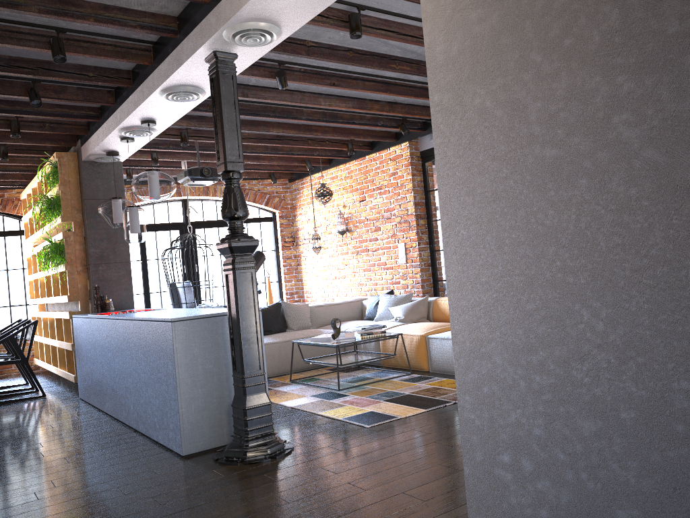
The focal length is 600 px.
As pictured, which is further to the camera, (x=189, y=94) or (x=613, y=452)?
(x=189, y=94)

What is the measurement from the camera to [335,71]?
5.02m

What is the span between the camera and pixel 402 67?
4.85 metres

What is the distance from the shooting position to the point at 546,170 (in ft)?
5.40

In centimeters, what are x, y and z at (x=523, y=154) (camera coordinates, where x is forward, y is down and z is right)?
(171, -31, 51)

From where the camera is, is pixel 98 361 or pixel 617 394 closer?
pixel 617 394

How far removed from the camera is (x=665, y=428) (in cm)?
142

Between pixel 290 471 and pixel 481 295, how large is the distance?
179cm

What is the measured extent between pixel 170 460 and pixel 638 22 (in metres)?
3.27

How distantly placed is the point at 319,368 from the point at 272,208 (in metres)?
3.83

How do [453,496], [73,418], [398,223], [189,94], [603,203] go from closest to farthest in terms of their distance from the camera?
[603,203], [453,496], [189,94], [73,418], [398,223]

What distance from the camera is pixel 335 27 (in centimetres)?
387

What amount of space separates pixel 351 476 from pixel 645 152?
7.15ft

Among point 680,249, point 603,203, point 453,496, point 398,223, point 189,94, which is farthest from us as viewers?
point 398,223

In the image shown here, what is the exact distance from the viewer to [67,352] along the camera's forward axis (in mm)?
6507

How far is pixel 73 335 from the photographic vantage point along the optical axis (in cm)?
614

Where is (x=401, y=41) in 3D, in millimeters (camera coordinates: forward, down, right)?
(4211, -1559, 397)

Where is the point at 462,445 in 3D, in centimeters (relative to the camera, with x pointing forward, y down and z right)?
(198, 60, 39)

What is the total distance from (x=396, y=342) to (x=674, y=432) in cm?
420

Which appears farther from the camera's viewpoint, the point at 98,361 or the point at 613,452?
the point at 98,361

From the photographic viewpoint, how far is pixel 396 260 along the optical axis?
775 cm

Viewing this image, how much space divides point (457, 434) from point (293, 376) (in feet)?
9.27

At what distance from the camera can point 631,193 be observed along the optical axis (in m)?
1.46
